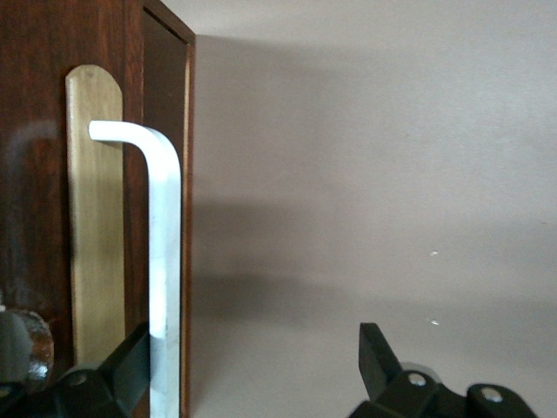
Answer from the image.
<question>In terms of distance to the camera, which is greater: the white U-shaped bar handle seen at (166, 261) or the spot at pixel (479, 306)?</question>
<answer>The spot at pixel (479, 306).</answer>
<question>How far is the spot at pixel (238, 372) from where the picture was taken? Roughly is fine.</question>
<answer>300 millimetres.</answer>
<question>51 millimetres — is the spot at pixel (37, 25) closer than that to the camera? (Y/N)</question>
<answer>N.</answer>
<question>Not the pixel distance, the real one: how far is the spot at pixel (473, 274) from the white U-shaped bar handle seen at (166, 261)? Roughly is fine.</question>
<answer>229 millimetres.</answer>
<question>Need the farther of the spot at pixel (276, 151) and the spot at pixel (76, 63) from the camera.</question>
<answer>The spot at pixel (276, 151).</answer>
